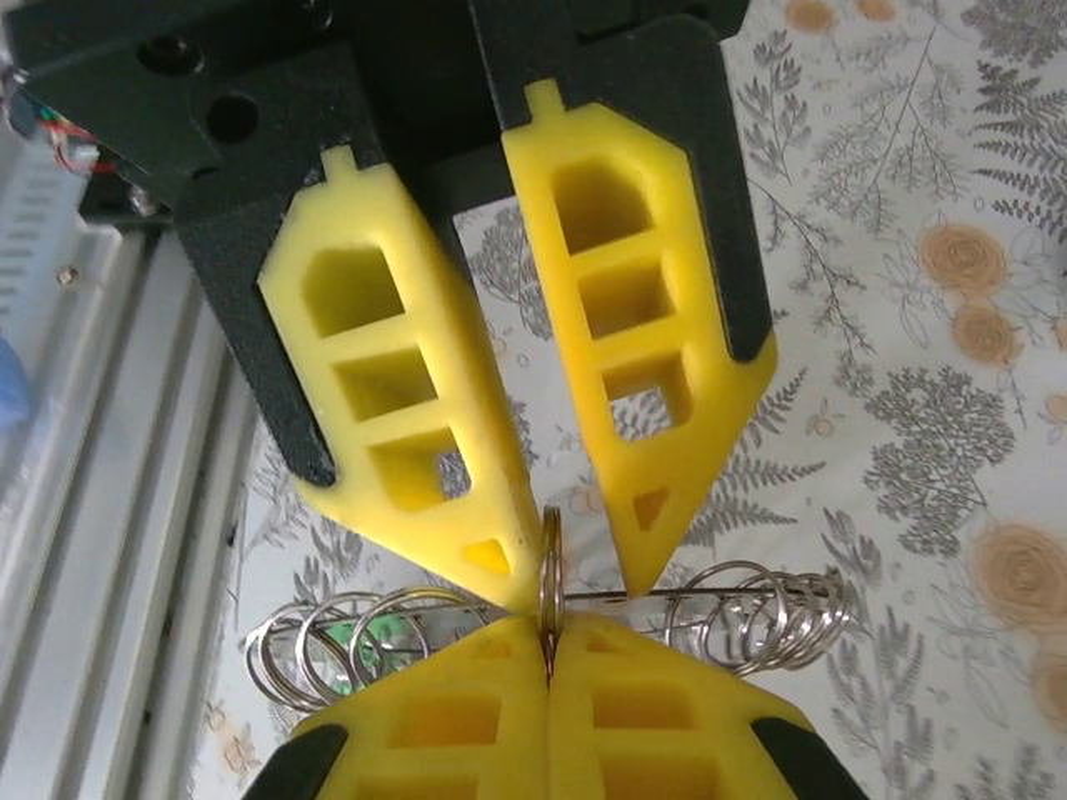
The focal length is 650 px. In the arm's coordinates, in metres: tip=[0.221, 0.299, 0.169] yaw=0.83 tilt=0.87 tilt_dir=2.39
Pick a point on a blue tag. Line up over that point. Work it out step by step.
Blue tag: pixel (12, 379)
Going straight down, the gripper lands at: (539, 677)
Offset right in the picture ≈ -0.220 m
Offset up in the picture ≈ 0.119 m
Picture right, in the arm's axes = (cos(yaw), sin(yaw)) = (cos(0.83), sin(0.83)) = (0.675, 0.738)
Picture up, in the arm's axes = (-sin(yaw), cos(yaw)) = (-0.738, 0.675)
Move = offset right * picture right + offset up * picture up = -0.220 * (0.675, 0.738) + 0.119 * (-0.738, 0.675) = (-0.236, -0.082) m
Goal = tip + move = (0.221, 0.299) + (-0.236, -0.082) = (-0.015, 0.217) m
Distance to move = sqrt((-0.236)^2 + (-0.082)^2) = 0.250 m
Lined up before the move (within 0.02 m)? 0.250 >= 0.02, so no
